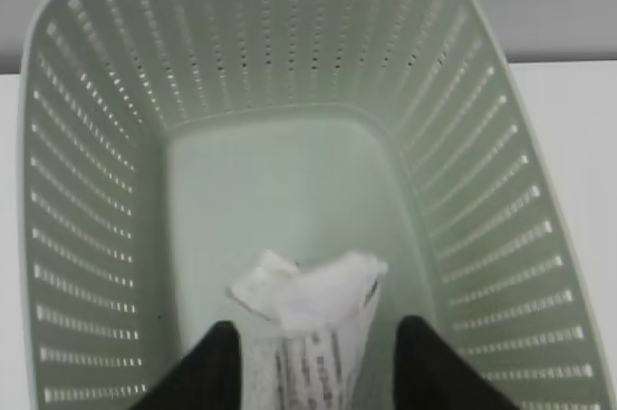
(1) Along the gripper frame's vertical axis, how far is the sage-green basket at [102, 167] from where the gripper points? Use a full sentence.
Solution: For the arm to point straight at the sage-green basket at [102, 167], its up/down shift in the gripper's own frame is 0.8 in up.
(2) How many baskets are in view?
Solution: Just one
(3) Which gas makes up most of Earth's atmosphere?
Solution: Nitrogen
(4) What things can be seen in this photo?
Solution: A pale green perforated basket on a white surface, a crumpled-looking whitish item, and two dark gripper fingers.
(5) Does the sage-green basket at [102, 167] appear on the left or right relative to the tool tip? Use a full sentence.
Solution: Relative to the end effector, the sage-green basket at [102, 167] falls on the left.
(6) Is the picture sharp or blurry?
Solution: It is rather soft and blurry, especially around the dark shapes at the bottom edge.
